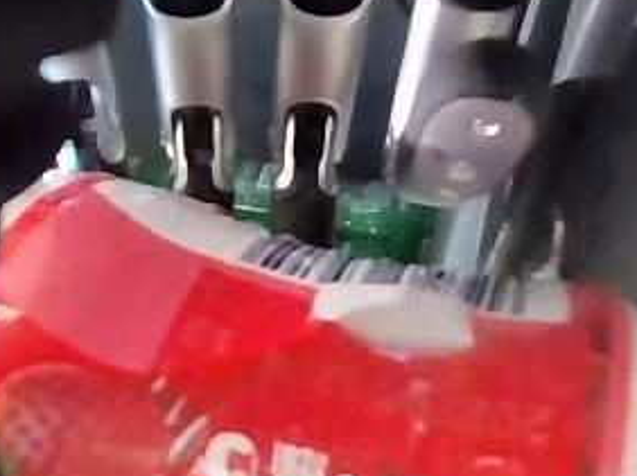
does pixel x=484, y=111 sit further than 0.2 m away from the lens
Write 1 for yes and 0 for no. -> 0
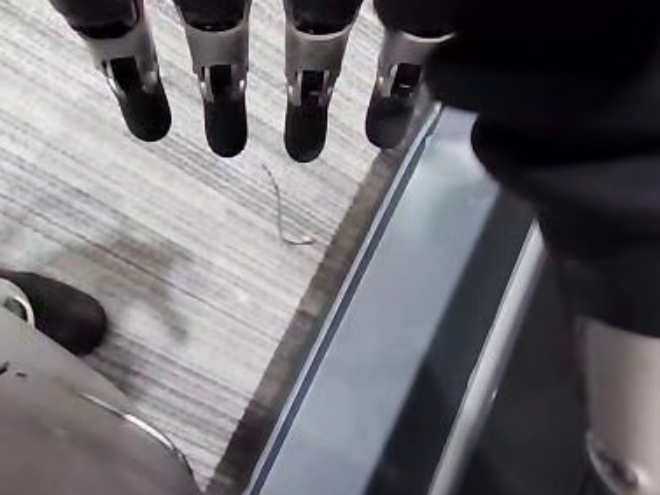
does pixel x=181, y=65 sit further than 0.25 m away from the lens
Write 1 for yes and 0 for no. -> 1
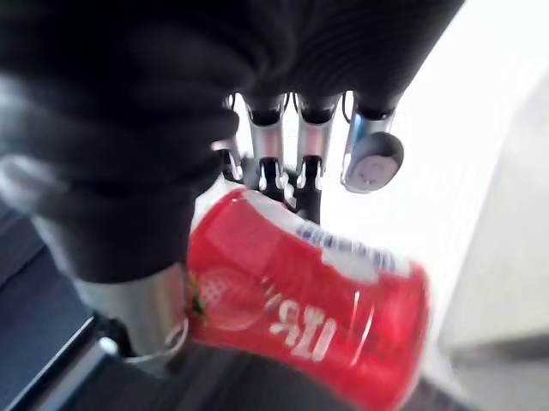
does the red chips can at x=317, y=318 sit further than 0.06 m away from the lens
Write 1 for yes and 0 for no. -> 1
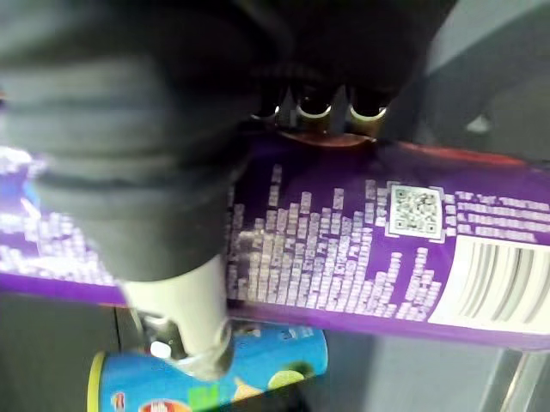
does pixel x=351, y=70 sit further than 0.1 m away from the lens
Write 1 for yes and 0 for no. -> 0
